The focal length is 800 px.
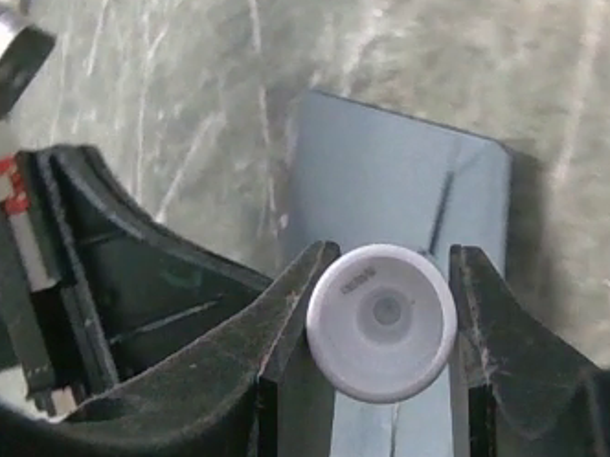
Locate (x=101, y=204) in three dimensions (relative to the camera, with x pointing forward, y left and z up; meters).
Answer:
(0.315, 0.075, 0.010)

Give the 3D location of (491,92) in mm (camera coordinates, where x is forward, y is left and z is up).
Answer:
(261, -63, 46)

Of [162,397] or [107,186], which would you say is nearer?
[162,397]

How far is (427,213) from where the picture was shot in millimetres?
289

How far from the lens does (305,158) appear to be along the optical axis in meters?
0.346

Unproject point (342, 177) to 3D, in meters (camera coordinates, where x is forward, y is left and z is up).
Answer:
(0.328, -0.016, 0.021)

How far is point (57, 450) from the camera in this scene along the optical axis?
0.150 feet

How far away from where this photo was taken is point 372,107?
311 millimetres

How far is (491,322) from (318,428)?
0.111ft

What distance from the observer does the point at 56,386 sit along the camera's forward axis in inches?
12.02

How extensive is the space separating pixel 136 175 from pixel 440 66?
251mm

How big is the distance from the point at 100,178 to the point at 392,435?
15.2 centimetres

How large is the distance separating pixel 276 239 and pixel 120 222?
79mm

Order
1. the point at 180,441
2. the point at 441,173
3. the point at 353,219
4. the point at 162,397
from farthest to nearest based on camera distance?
the point at 353,219, the point at 441,173, the point at 162,397, the point at 180,441

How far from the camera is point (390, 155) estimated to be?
0.302 metres

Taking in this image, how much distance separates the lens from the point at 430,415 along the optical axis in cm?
29.6

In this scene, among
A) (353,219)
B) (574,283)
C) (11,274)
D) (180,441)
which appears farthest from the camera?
(353,219)

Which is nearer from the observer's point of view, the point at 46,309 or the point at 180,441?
the point at 180,441

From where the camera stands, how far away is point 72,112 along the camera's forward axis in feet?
1.827

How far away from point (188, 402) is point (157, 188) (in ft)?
1.288

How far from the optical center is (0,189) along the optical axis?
0.993ft

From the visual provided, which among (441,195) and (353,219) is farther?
(353,219)

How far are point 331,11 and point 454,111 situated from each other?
8.2 centimetres
